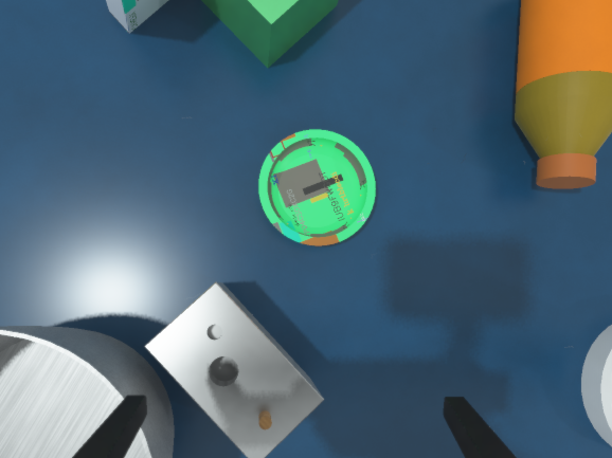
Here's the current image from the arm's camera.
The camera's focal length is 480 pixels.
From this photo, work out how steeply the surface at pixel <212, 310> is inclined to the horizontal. 0 deg
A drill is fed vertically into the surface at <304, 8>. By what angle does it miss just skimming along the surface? 0 deg
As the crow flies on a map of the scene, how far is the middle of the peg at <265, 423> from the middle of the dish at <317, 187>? 4.8 inches
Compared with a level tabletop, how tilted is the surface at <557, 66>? 47 deg
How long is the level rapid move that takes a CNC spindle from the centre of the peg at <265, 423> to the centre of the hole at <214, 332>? 1.8 inches
